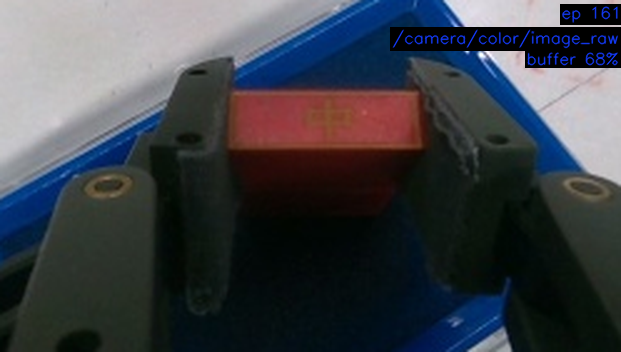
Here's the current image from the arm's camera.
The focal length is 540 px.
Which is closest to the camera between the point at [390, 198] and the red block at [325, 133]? the red block at [325, 133]
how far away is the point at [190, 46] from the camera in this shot ~15.3 cm
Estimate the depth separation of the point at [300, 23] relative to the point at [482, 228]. ~7.2 cm
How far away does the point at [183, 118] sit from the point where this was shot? ~8.5 cm
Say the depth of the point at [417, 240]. ~12.3 cm
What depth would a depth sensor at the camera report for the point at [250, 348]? ~11.5 cm
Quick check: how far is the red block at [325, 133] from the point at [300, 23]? ~7.1 cm
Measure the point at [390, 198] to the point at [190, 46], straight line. ~7.4 cm
